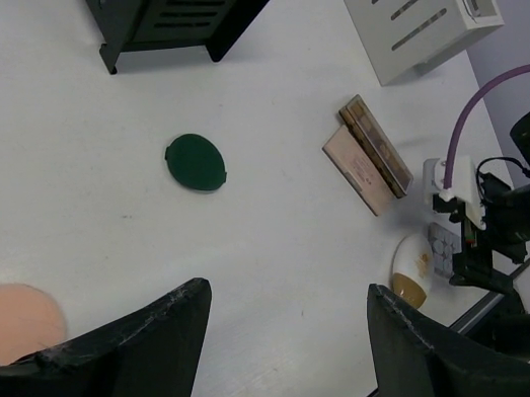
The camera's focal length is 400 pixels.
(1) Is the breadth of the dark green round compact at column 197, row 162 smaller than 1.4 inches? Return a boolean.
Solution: False
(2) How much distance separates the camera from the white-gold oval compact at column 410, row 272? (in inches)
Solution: Somewhere near 18.0 inches.
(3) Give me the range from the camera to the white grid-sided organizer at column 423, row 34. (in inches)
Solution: I'd estimate 18.4 inches.
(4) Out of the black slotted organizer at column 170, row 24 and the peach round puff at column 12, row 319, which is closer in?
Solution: The peach round puff.
